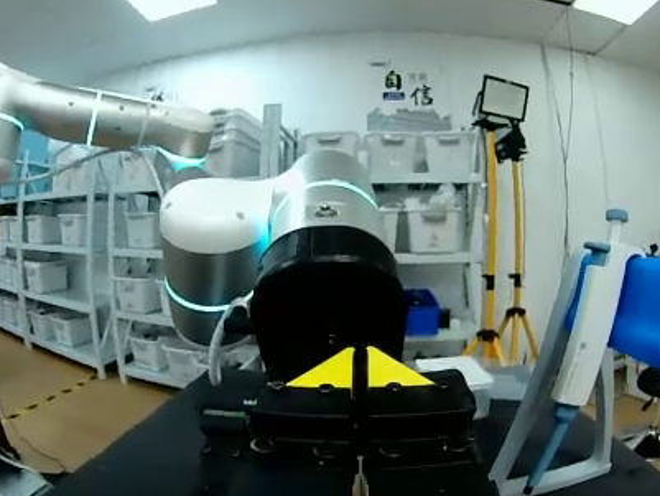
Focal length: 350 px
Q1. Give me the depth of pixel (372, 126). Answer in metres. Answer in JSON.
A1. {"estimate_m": 2.3}

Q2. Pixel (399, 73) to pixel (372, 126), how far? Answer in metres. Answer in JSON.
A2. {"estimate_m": 0.5}

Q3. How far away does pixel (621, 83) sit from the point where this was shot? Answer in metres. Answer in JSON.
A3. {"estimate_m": 2.0}

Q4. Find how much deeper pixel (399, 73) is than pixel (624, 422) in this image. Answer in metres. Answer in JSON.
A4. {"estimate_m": 1.1}

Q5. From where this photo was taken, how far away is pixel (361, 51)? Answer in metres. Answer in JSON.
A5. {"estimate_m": 2.3}

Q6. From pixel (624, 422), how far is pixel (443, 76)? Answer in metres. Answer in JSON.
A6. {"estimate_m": 2.6}

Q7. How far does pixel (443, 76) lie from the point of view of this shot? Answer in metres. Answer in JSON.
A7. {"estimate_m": 2.2}

